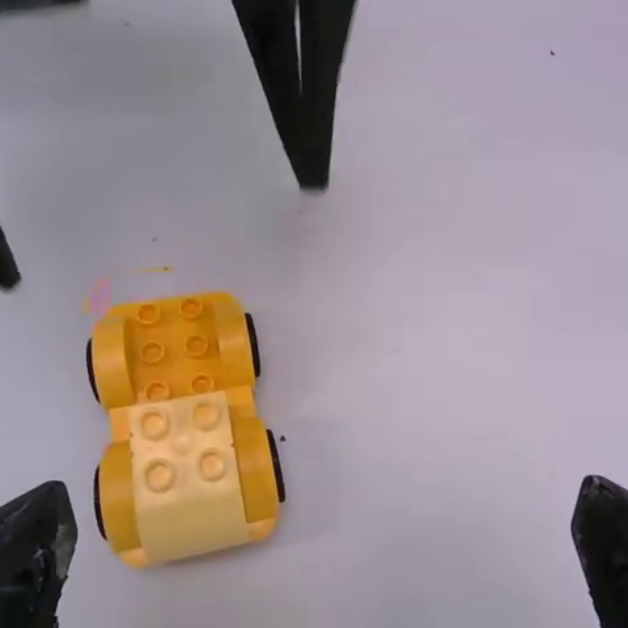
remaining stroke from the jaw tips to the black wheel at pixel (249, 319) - 11.2 centimetres
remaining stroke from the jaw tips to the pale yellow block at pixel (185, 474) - 5.0 centimetres
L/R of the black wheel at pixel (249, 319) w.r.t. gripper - left
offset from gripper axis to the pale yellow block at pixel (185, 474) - left 4.3 centimetres, down 3.8 centimetres
